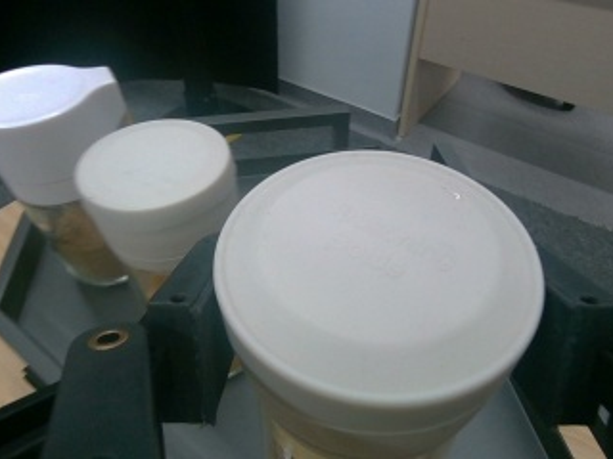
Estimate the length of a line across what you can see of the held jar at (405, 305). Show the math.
Real size ≈ 5.4 cm
Edges: (219, 305), (543, 305)
Size in the image = 543 − 219 = 324 px
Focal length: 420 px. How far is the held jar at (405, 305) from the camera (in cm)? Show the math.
Distance from the camera = focal length × real size ÷ size in the image = 420 × 5.4 ÷ 324 = 7.0 cm
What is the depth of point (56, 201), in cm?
19.5
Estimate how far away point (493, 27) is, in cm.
122.6
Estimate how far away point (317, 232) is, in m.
0.08
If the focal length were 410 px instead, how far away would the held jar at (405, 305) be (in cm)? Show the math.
Distance from the camera = focal length × real size ÷ size in the image = 410 × 5.4 ÷ 324 = 6.8 cm
